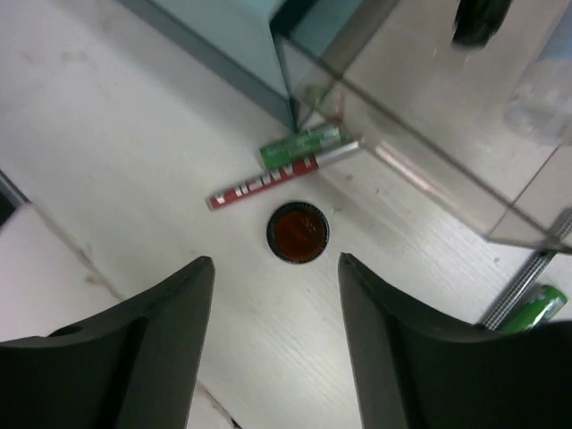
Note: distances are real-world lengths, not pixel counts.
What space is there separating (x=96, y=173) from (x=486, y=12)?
0.30 m

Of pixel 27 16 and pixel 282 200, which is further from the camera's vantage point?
pixel 27 16

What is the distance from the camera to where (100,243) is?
301mm

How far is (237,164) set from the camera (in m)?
0.29

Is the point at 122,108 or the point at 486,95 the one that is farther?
the point at 122,108

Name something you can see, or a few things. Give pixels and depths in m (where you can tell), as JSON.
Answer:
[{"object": "green tube", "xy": [534, 307], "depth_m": 0.252}, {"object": "clear drawer", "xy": [420, 134]}, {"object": "red pencil", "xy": [264, 183], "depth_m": 0.286}, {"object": "green pencil", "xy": [304, 143], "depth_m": 0.277}, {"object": "brown round pot", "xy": [298, 232], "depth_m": 0.269}]

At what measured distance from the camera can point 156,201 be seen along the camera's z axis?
11.71 inches

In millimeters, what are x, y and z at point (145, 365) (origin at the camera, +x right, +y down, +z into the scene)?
(-32, 33, 78)

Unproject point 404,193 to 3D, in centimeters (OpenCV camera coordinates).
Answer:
(9.1, -1.8, 27.7)

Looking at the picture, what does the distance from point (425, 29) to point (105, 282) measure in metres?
0.34

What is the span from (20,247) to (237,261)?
0.20 meters

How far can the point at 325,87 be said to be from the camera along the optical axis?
0.916 ft

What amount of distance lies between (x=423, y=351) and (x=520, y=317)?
251mm

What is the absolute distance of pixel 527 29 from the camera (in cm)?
27.1

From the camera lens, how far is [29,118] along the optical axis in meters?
0.31

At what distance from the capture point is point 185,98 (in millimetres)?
298

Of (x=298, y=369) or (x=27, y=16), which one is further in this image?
(x=27, y=16)

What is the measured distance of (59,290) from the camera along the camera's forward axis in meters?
0.30
